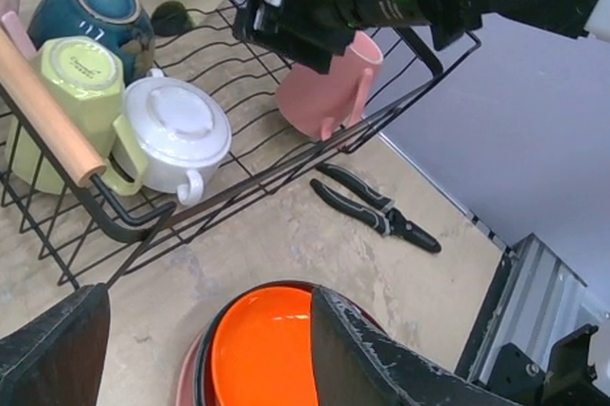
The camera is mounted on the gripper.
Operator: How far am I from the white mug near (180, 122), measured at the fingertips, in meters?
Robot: About 0.362 m.
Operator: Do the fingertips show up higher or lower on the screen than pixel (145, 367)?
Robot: The fingertips are higher in the image.
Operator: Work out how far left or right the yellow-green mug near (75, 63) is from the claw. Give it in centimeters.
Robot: Something like 10.8 cm left.
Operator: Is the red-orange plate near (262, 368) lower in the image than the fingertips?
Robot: Yes.
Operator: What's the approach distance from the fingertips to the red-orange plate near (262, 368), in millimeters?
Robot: 122 mm.
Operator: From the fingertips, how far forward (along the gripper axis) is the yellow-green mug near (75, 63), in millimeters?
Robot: About 266 mm.
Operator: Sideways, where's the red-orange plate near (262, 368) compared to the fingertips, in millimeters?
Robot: My estimate is 28 mm right.
